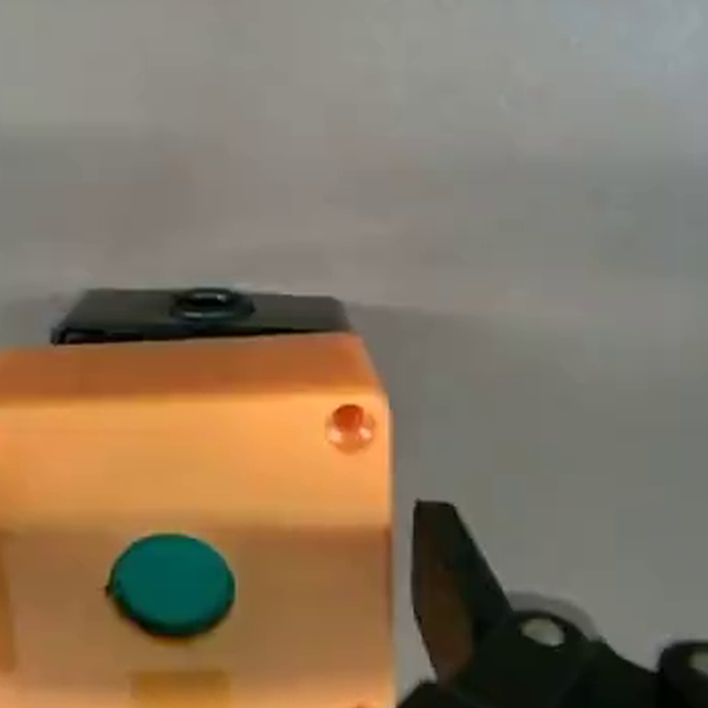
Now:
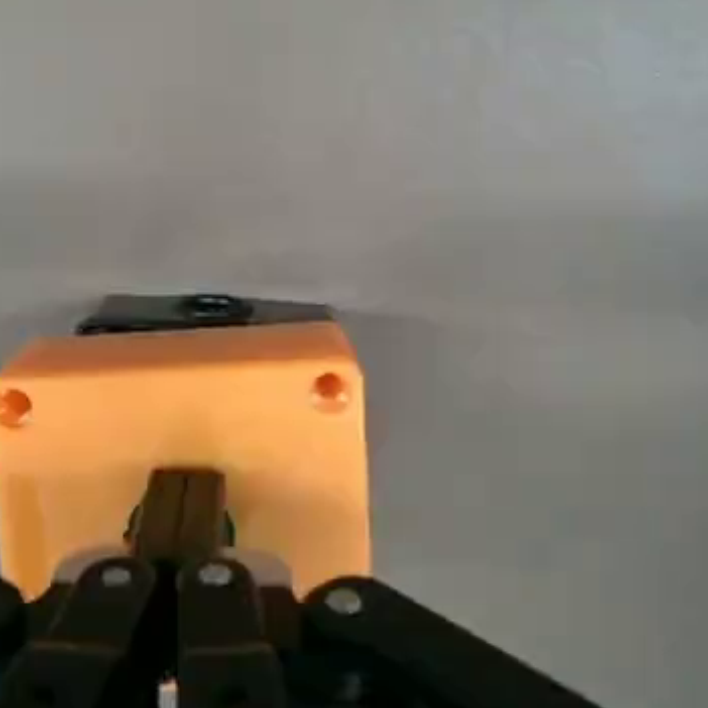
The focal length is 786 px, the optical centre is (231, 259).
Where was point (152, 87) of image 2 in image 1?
[134, 53]
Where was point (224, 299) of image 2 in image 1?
[223, 294]
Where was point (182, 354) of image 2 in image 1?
[168, 372]
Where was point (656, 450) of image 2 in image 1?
[701, 454]
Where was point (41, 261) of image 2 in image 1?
[14, 252]
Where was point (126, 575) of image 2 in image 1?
on the gripper
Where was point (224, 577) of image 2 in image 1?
on the gripper
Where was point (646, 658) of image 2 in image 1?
hidden
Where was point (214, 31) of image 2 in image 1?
out of view
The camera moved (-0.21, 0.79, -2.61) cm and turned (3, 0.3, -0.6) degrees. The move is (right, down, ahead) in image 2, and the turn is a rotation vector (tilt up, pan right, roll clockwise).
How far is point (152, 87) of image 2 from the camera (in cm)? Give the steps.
Match in image 1: (134, 53)
Lens distortion: small
Corrected for the turn = (134, 53) rotated by (-3, -0.3, 0.6) degrees = (133, 95)
Parallax in x = 133 - 152 = -19 px
Pixels from centre = 133 - 231 = -98 px
Depth = (focal length * move right - pixels from centre * move ahead) / parallax = (786 * (-0.21) - (-98) * (-2.61)) / (-19) = (-165.06 - 255.78) / (-19) = -420.84 / (-19) = 22.1 cm
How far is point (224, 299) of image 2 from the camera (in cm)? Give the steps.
Match in image 1: (223, 294)
Lens distortion: small
Corrected for the turn = (223, 294) rotated by (-3, -0.3, 0.6) degrees = (218, 335)
Parallax in y = 335 - 299 = 36 px
Pixels from centre = 335 - 259 = 76 px
Depth = (focal length * move down - pixels from centre * move ahead) / parallax = (786 * 0.79 - 76 * (-2.61)) / 36 = (620.94 - (-198.36)) / 36 = 819.3 / 36 = 22.8 cm
